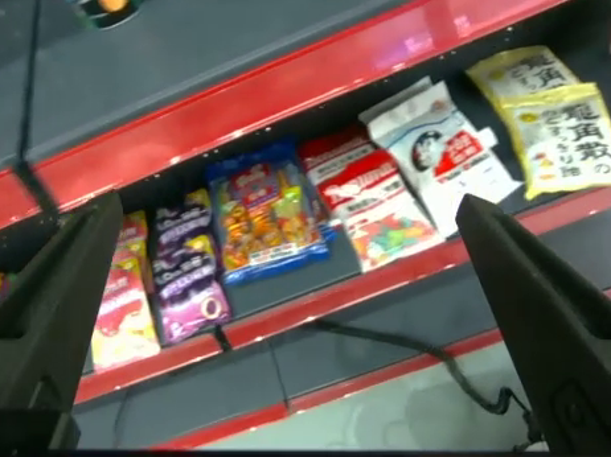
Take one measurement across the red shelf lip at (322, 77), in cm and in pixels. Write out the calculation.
Real span ≈ 3.6 cm
Opposite edges: (309, 46), (331, 97)
Span in the image = sqrt((331 - 309)^2 + (97 - 46)^2) = 56 px
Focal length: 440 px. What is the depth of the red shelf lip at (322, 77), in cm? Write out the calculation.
Depth = focal length * real span / span in the image = 440 * 3.6 / 56 = 28.3 cm
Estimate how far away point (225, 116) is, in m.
0.298
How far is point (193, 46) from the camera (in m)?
0.317
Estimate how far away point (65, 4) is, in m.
0.432
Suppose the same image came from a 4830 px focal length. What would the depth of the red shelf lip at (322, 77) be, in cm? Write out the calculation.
Depth = focal length * real span / span in the image = 4830 * 3.6 / 56 = 310.5 cm
